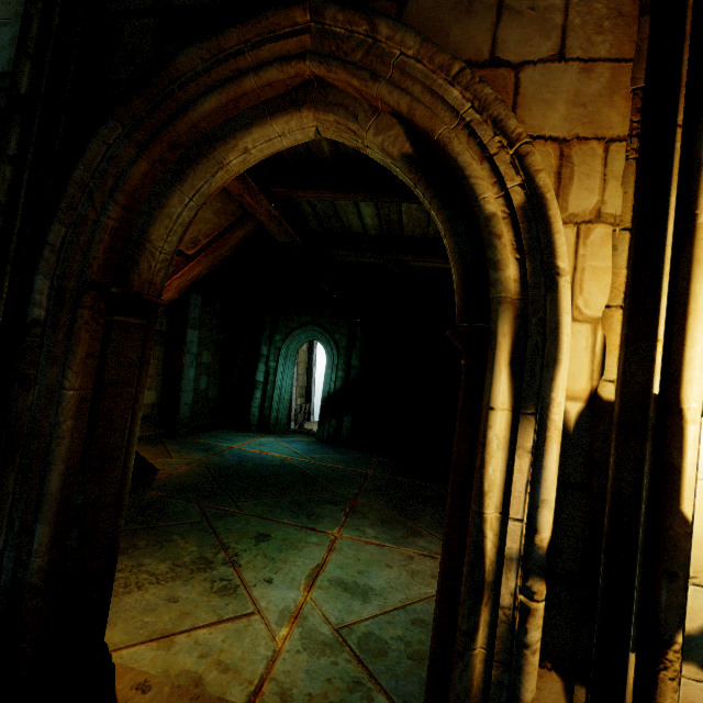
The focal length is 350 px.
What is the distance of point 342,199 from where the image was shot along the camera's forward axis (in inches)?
158

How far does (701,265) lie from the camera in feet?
4.12

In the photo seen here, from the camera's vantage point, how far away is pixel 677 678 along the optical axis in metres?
1.18

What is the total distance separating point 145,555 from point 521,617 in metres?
5.11

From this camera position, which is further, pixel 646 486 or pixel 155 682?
pixel 155 682

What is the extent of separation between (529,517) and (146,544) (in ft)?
18.1

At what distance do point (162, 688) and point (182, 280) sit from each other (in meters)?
4.12

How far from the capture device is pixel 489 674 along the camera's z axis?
1475mm

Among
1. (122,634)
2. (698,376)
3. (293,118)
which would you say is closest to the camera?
(698,376)

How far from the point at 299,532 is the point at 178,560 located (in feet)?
6.33

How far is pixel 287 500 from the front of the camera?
7289 millimetres

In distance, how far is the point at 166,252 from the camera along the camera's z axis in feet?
7.52

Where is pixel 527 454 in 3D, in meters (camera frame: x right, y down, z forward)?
(0.75, 0.44, 1.49)

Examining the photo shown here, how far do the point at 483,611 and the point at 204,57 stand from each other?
3.07m

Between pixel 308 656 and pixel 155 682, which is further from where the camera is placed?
pixel 308 656

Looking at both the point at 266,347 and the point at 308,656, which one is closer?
the point at 308,656

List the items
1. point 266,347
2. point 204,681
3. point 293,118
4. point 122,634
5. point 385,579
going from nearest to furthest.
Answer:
point 293,118, point 204,681, point 122,634, point 385,579, point 266,347

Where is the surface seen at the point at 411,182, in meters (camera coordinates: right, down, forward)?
(0.34, -0.96, 2.01)

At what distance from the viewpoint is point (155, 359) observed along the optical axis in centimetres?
1098

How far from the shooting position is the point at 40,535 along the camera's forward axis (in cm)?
191

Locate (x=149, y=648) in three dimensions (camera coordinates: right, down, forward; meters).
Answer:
(-1.90, 2.80, 3.32)

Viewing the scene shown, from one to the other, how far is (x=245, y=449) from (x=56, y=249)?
9.62 m

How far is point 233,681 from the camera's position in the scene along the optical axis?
3094 millimetres
